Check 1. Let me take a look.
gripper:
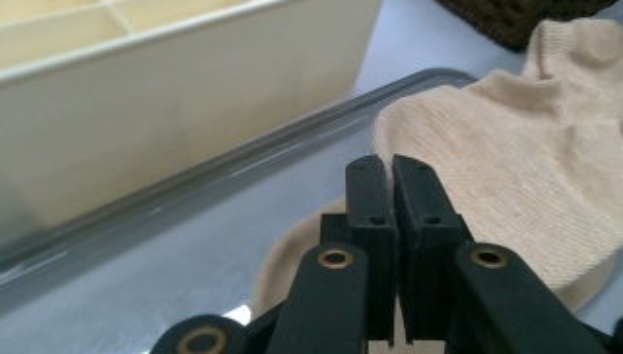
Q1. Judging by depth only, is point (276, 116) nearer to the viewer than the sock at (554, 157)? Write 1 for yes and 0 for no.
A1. 0

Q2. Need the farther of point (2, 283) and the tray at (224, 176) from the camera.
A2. tray at (224, 176)

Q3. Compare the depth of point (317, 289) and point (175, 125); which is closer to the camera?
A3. point (317, 289)

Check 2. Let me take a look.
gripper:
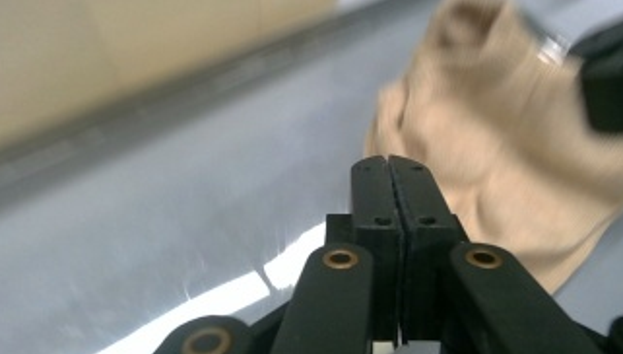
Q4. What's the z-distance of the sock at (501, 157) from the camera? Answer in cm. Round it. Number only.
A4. 13

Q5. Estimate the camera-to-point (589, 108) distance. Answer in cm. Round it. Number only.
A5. 10

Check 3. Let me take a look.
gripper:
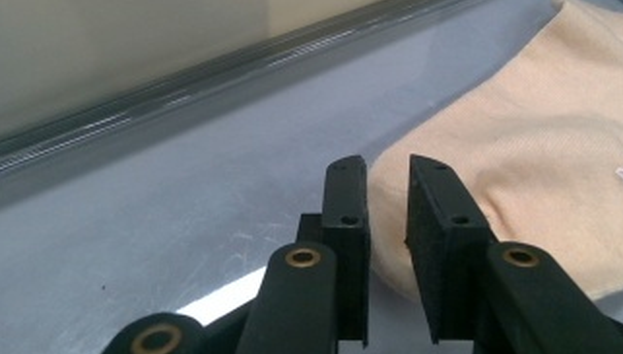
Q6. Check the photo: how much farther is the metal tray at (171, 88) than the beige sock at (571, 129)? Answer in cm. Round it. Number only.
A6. 3

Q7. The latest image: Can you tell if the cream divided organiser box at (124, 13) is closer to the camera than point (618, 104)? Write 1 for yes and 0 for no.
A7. 1

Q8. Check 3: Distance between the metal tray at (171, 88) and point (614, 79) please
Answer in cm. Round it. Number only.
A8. 17

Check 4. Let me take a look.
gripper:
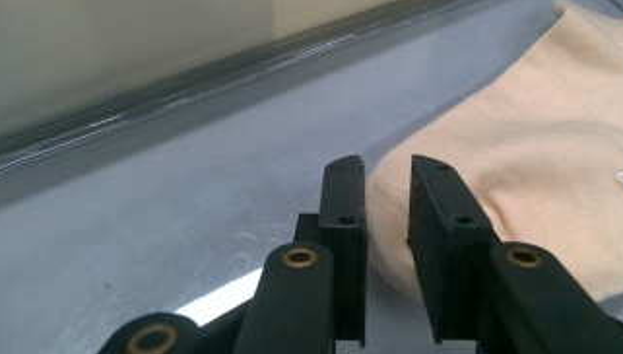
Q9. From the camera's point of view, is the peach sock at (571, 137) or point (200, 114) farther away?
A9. point (200, 114)

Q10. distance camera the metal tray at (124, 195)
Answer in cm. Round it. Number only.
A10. 13

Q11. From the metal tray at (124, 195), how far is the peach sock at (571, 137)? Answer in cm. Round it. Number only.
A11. 14

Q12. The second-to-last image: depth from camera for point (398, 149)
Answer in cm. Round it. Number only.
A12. 12

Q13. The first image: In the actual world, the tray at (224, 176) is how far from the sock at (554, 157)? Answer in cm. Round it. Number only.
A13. 14

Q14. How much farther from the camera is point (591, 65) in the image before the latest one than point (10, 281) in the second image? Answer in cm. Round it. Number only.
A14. 3

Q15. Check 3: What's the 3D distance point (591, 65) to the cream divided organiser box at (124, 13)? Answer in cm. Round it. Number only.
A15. 17

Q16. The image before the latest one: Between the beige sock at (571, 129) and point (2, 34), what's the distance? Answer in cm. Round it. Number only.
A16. 16

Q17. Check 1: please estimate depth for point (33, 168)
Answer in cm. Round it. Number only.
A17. 14

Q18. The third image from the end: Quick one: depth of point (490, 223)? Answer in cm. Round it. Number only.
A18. 12

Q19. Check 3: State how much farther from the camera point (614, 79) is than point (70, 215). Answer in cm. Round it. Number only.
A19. 2

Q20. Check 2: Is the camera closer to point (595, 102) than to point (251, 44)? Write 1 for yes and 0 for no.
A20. 1

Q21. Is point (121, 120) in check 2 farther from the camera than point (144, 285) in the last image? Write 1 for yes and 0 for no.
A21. 1

